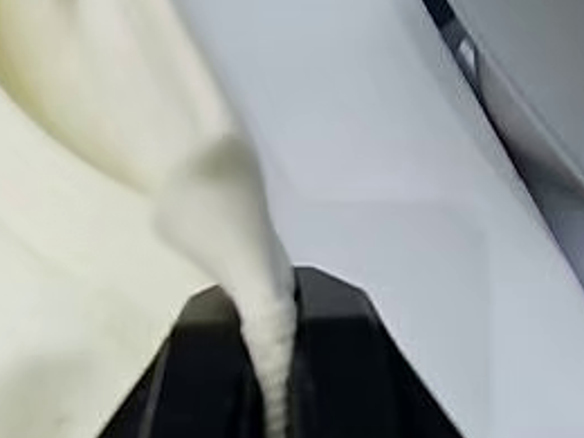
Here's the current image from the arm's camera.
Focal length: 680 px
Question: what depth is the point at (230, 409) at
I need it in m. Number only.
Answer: 0.064

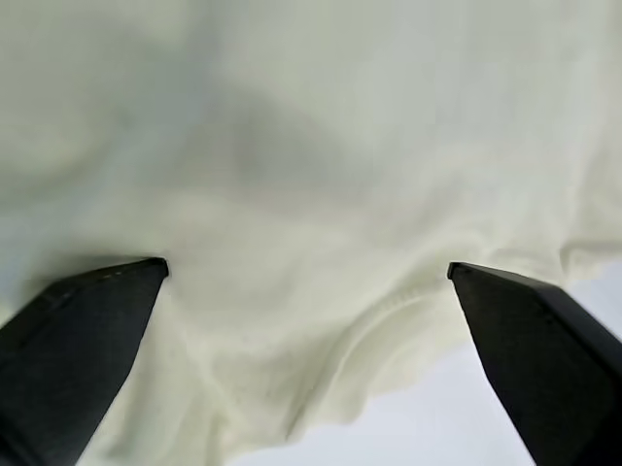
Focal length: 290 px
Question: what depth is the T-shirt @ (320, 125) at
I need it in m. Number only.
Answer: 0.100

